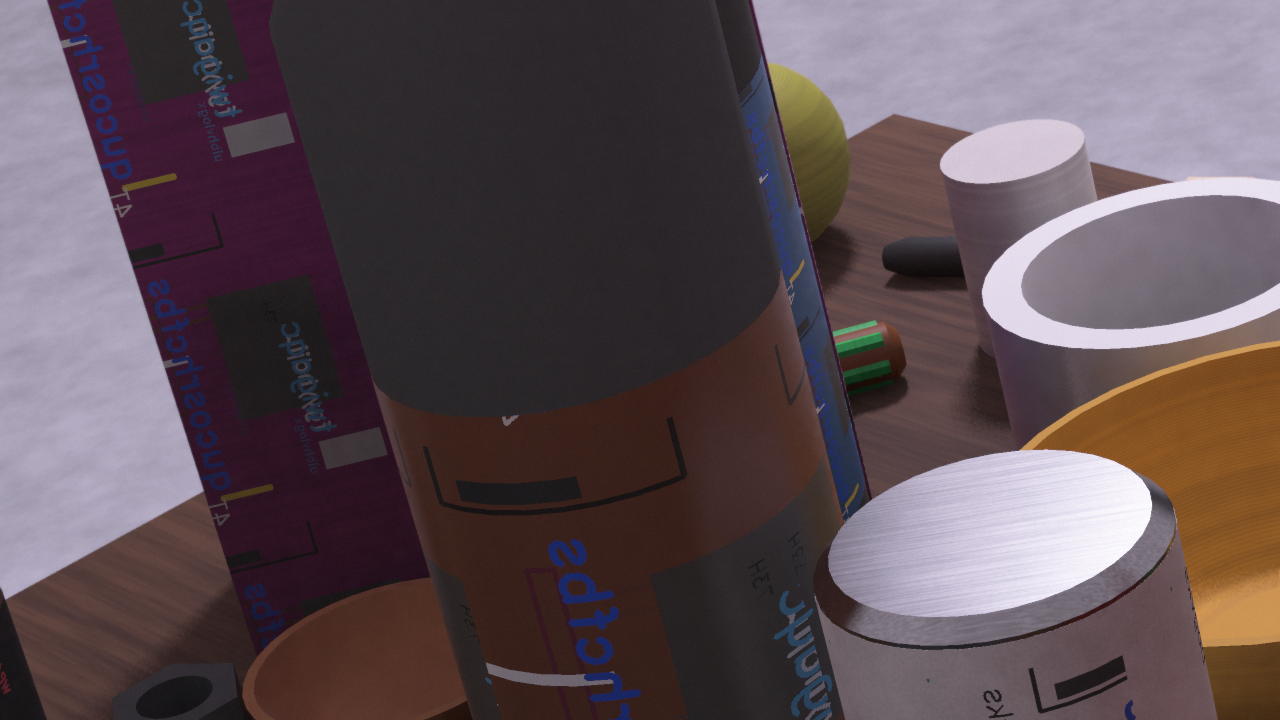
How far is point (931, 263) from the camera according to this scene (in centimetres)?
119.5

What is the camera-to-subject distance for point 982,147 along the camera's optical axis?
1.14 meters

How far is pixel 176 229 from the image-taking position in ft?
3.39

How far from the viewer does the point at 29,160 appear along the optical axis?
4.05 m

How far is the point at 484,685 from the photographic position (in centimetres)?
86.2

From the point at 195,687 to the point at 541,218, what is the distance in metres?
0.29

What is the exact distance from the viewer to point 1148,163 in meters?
3.40

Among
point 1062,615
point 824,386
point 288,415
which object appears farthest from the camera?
point 288,415

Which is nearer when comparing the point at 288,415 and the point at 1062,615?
the point at 1062,615

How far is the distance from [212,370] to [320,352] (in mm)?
28

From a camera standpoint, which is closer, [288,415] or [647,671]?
[647,671]

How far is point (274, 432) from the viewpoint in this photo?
41.71 inches

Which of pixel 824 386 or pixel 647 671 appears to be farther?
pixel 824 386

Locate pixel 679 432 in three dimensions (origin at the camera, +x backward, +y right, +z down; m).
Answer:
(-0.821, 0.008, 0.014)

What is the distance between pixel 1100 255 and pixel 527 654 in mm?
306

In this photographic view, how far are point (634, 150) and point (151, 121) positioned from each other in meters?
0.26

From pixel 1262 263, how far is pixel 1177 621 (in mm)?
297

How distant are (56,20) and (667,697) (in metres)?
0.27

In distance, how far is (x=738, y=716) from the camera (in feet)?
2.78

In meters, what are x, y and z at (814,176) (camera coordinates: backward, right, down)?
(-1.212, 0.051, -0.054)

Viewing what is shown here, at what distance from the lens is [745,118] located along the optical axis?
94.5 cm

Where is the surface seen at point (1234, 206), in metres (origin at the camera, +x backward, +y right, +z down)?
(-1.089, 0.158, -0.041)

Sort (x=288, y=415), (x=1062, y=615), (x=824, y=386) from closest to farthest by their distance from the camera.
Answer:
1. (x=1062, y=615)
2. (x=824, y=386)
3. (x=288, y=415)
